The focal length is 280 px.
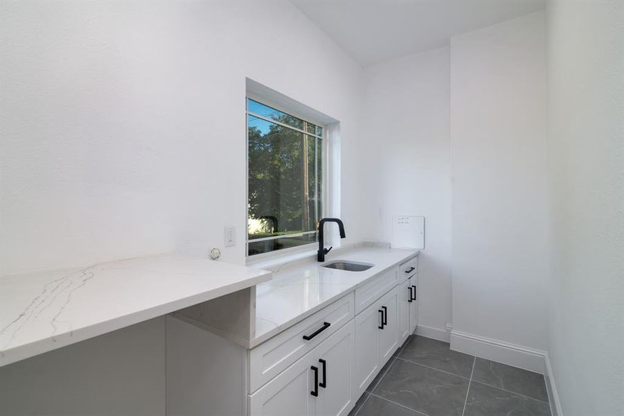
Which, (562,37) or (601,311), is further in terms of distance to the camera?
(562,37)

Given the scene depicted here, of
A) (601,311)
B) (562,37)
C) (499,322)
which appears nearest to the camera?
(601,311)

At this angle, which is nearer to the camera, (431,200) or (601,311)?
(601,311)

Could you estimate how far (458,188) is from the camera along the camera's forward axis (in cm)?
254

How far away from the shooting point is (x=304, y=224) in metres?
2.52

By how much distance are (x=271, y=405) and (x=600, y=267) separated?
122 cm

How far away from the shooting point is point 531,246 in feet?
7.36

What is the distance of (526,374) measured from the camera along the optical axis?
2.15 meters

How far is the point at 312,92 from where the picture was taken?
2.28m

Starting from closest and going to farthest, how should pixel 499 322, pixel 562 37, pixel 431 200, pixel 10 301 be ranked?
pixel 10 301
pixel 562 37
pixel 499 322
pixel 431 200

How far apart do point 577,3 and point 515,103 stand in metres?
1.29

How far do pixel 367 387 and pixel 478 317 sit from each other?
1264 mm

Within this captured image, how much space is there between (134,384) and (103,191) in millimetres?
799

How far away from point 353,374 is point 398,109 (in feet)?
8.30

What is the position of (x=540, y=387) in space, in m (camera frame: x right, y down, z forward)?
(1.65, 1.30, 1.99)

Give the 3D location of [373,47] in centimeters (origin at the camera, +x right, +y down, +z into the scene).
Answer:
(61, -159, 273)

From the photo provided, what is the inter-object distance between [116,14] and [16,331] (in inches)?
46.8

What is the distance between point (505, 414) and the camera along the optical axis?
172 cm

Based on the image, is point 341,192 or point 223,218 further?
point 341,192

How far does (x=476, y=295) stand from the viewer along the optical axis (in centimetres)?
245

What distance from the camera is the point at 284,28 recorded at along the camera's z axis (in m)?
1.99

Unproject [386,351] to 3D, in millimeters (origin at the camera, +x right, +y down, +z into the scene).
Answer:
(560, 1085, 2080)

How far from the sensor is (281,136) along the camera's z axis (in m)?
2.23
